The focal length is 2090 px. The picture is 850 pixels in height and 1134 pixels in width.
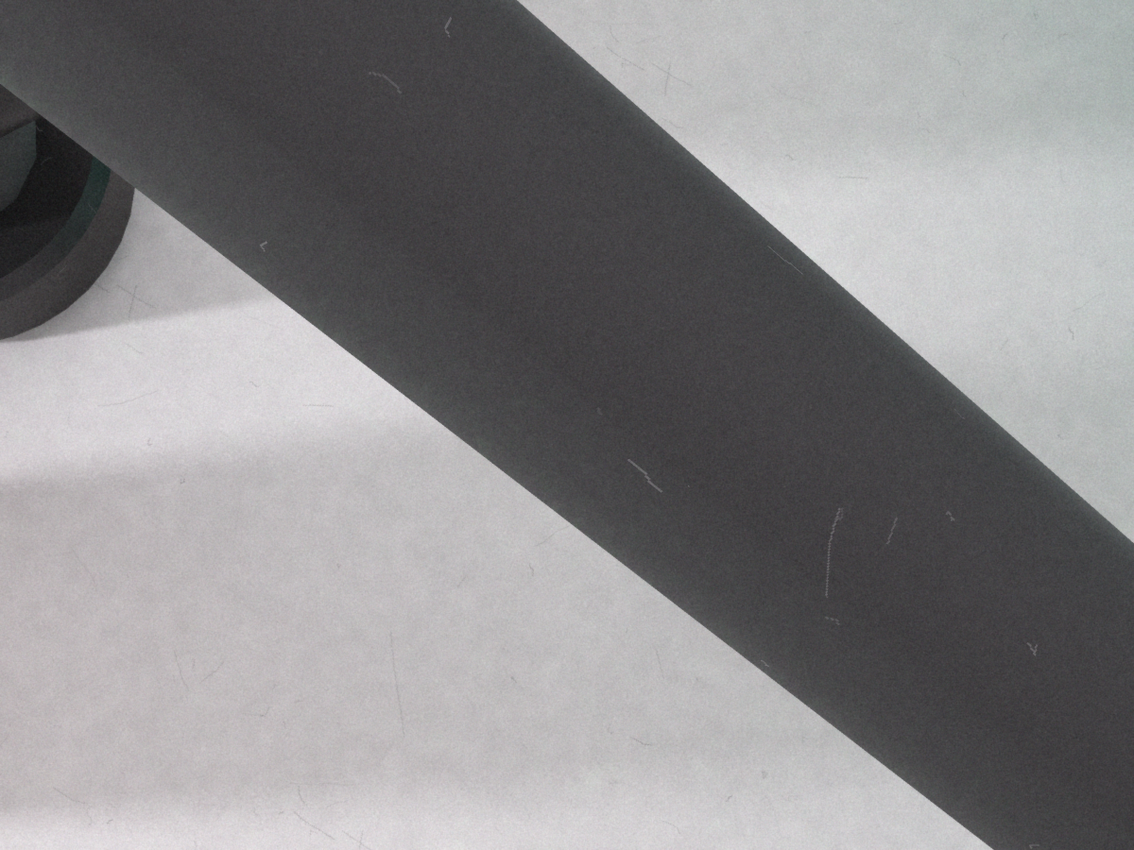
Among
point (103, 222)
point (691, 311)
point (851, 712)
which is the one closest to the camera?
point (691, 311)

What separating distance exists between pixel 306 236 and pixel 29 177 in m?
0.283

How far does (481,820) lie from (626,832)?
3.6cm

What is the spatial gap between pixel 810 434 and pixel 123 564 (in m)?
0.296

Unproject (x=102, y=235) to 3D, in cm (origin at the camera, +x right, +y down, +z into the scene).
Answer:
(-11.9, -4.9, 53.9)

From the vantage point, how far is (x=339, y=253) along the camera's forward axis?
0.870 ft

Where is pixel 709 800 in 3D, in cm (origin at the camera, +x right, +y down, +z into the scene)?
(3.6, 9.4, 52.5)

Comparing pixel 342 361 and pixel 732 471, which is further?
pixel 342 361

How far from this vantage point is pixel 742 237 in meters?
0.284

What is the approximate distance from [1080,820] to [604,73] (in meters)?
0.307

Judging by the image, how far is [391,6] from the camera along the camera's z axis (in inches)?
10.14

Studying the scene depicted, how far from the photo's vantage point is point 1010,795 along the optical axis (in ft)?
1.025

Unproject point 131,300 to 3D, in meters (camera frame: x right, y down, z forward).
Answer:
(-0.115, -0.033, 0.555)

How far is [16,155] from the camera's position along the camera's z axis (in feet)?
1.686

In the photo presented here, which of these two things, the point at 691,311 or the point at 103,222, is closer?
the point at 691,311

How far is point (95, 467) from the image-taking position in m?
0.544

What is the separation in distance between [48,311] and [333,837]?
0.506ft

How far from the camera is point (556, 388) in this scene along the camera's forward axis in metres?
0.274

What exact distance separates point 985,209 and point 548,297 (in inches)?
12.48

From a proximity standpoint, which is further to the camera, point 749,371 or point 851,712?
point 851,712

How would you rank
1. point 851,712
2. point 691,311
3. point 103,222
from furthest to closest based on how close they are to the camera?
point 103,222 > point 851,712 > point 691,311

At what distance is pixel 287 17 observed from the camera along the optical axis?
25.2cm

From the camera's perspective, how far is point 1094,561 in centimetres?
30.8
